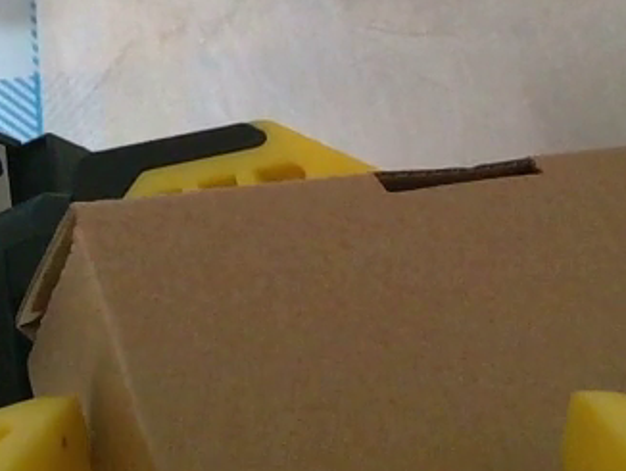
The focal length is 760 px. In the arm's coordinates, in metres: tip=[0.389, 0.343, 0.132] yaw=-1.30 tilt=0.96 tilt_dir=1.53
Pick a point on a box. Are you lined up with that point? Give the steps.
Box: at (434, 358)
Where the gripper would land, going straight down: (513, 350)
Offset right in the picture ~ -0.001 m
Offset up in the picture ~ 0.003 m
Picture right, in the arm's axes = (cos(yaw), sin(yaw)) = (cos(-1.30), sin(-1.30)) = (0.267, -0.964)
Picture up, in the arm's axes = (-sin(yaw), cos(yaw)) = (0.964, 0.267)
Move = offset right * picture right + offset up * picture up = -0.001 * (0.267, -0.964) + 0.003 * (0.964, 0.267) = (0.003, 0.002) m
Goal = tip + move = (0.389, 0.343) + (0.003, 0.002) = (0.392, 0.345) m
Distance to move = sqrt(0.003**2 + 0.002**2) = 0.004 m
Lined up (within 0.02 m)? 0.004 < 0.02, so yes
